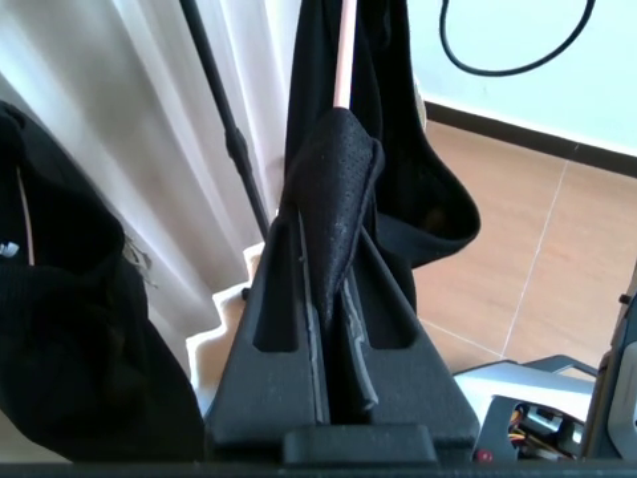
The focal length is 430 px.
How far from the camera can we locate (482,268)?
1.416m

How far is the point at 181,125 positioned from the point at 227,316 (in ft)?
2.406

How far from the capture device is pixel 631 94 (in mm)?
1310

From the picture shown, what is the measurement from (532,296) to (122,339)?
1.229 m

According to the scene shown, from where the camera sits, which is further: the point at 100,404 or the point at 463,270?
the point at 463,270

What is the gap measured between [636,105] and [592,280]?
20.76 inches

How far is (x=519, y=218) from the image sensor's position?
1491 millimetres

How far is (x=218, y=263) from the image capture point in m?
1.252

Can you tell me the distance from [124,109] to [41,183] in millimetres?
314

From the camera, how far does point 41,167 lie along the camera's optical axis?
436 mm

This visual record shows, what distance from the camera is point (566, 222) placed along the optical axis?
1.462 m

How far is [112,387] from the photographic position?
40.1cm

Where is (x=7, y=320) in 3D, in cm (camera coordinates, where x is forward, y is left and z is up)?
(29.8, 23.0, -6.0)

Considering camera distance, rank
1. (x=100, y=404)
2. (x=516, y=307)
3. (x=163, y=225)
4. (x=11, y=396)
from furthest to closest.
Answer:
(x=516, y=307) → (x=163, y=225) → (x=100, y=404) → (x=11, y=396)

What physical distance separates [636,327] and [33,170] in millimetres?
640

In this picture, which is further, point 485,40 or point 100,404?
point 485,40

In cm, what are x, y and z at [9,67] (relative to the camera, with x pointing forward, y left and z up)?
(50.9, 38.9, 21.8)

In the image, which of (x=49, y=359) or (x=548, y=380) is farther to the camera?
(x=548, y=380)

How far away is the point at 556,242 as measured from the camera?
56.34 inches

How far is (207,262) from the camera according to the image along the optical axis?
1200 mm

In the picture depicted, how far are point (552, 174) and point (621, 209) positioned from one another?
9.06 inches

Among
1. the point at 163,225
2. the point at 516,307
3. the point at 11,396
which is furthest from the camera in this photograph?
the point at 516,307

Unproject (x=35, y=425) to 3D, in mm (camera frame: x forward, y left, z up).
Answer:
(302, 211, -140)
